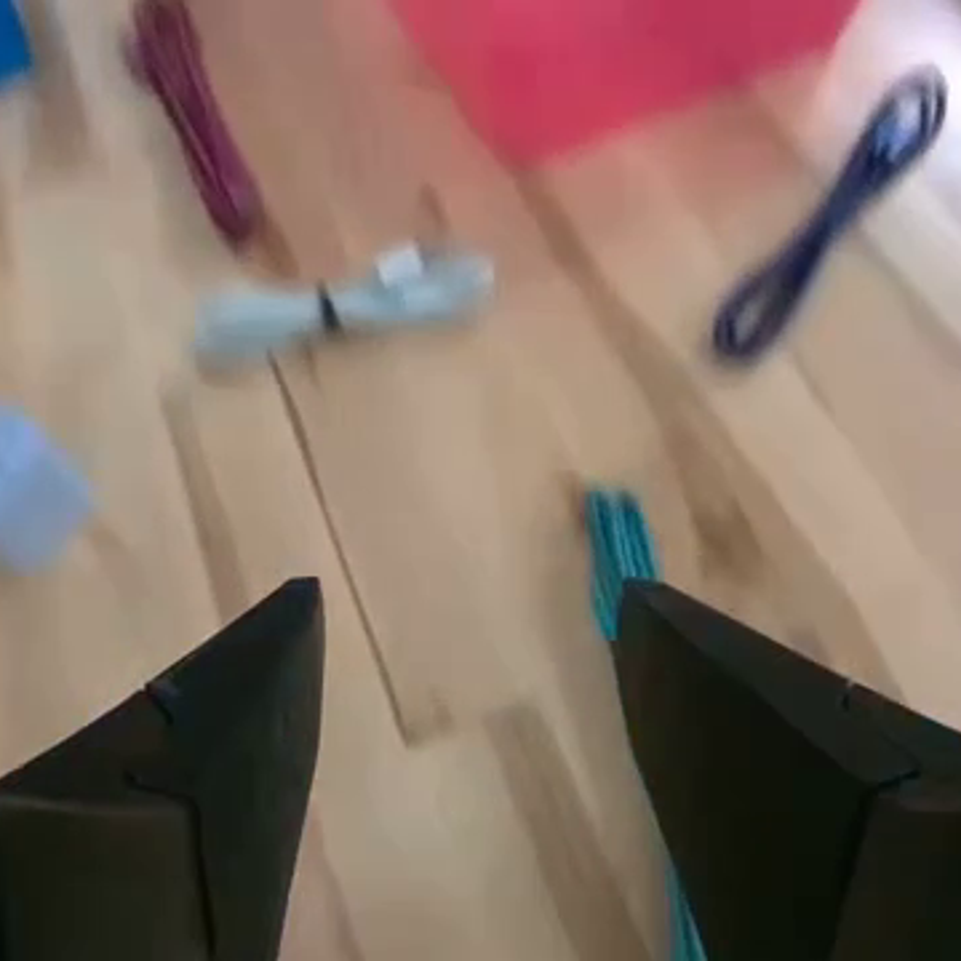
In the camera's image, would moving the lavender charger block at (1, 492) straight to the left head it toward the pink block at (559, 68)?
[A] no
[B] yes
A
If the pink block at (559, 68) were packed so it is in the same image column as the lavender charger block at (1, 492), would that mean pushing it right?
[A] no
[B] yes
A
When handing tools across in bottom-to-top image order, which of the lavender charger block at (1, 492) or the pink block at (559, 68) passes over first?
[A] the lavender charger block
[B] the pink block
A
